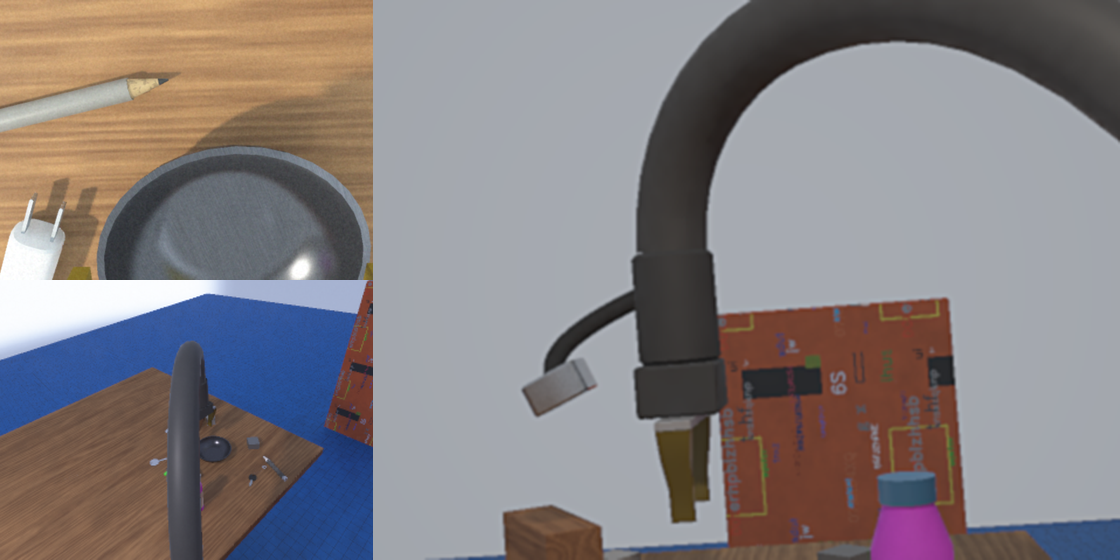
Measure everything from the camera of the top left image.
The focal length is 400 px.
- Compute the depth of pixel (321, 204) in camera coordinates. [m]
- Roughly 0.170 metres.
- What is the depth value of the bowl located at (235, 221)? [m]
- The bowl located at (235, 221) sits about 0.185 metres away.
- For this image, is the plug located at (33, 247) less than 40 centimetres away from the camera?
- yes
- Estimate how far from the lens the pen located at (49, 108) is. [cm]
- It's about 15.8 centimetres away.
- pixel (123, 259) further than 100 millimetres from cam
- yes
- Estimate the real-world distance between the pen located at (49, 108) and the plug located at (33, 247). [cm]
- Straight line: 6.1 centimetres.
